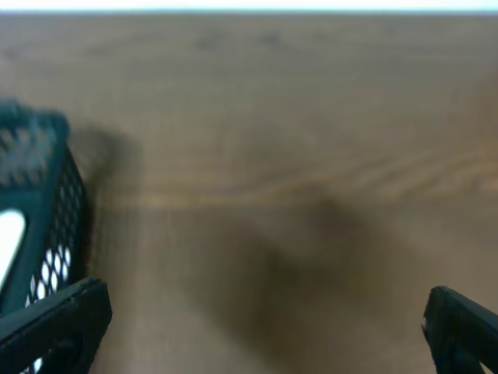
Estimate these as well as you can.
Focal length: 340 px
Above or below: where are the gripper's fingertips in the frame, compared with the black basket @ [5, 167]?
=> The gripper's fingertips appear below the black basket @ [5, 167] in the frame.
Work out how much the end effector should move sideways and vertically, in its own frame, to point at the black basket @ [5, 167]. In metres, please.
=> The gripper should go 0.220 m left and 0.032 m down.
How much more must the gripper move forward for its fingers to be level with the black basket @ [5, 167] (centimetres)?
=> Still 18.9 cm.
